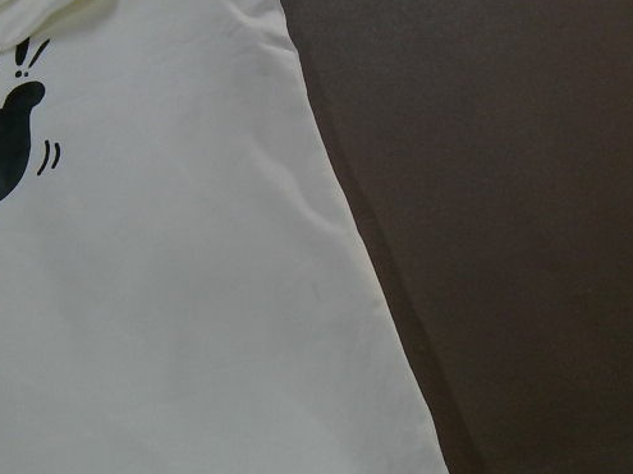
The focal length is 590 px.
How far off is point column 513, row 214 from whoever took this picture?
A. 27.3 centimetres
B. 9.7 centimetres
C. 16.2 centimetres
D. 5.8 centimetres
A.
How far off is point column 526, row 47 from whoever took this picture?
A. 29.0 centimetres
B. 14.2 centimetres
A.
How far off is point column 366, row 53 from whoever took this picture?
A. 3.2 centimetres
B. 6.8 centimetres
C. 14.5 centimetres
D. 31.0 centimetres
D.
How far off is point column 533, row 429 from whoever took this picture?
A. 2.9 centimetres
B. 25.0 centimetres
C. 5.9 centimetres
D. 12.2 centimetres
B.
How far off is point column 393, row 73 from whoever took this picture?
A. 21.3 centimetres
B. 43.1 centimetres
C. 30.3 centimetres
C.
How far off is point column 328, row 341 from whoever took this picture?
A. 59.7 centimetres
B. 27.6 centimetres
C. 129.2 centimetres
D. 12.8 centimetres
B.
